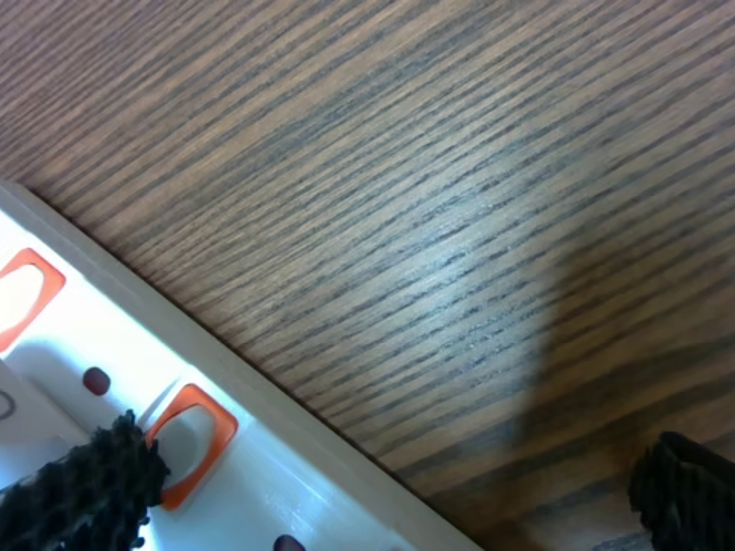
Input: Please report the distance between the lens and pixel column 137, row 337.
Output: 11.2 cm.
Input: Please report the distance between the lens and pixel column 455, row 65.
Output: 10.9 cm.
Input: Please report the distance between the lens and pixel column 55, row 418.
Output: 9.6 cm.
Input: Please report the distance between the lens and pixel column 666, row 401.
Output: 9.5 cm.
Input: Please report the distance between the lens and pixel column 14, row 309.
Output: 11.7 cm.
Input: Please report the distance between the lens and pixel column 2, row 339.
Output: 11.5 cm.
